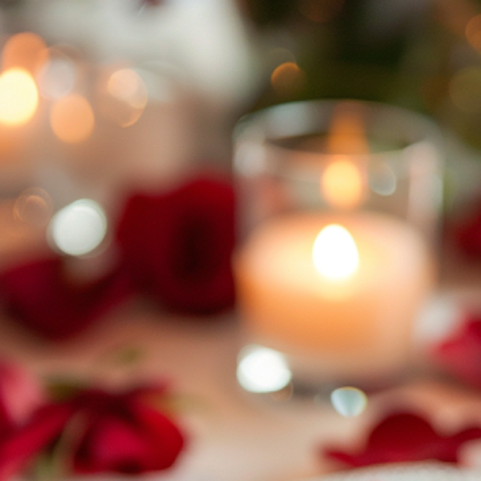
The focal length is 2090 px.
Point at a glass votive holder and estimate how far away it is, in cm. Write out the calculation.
Pixel: (333, 242)
Edges: (317, 390), (349, 103)
Apparent span = sqrt((349 - 317)**2 + (390 - 103)**2) = 289 px
Physical span ~ 10.4 cm
Depth = focal length * physical span / apparent span = 2090 * 10.4 / 289 = 75.2 cm
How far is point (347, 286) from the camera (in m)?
0.736
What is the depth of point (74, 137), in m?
0.837
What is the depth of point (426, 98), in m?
0.857
